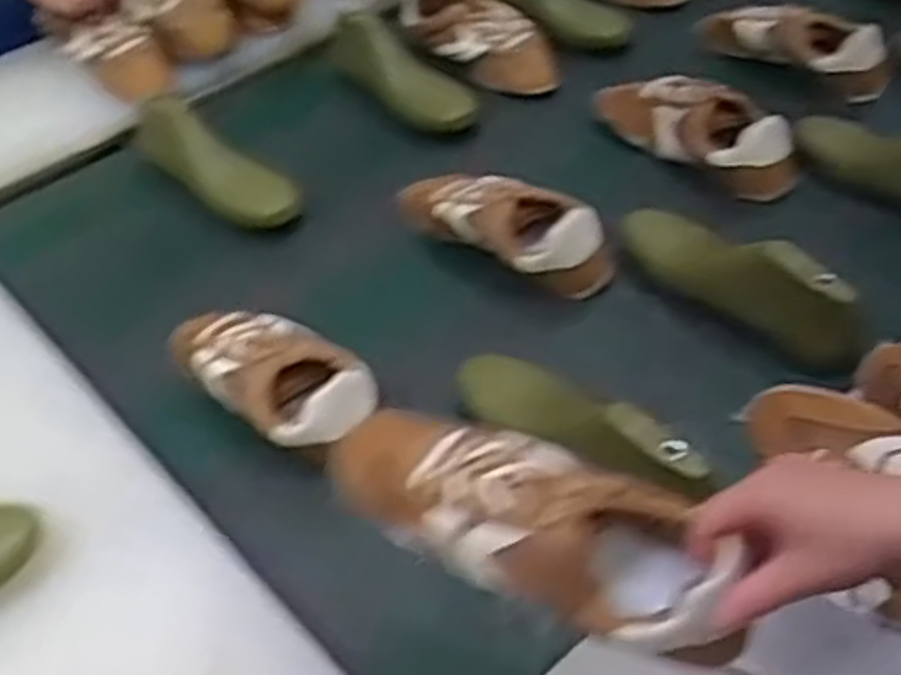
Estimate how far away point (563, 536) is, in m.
0.543
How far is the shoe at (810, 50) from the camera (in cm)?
131.6
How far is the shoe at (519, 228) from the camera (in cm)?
106.5
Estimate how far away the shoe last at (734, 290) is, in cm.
96.3
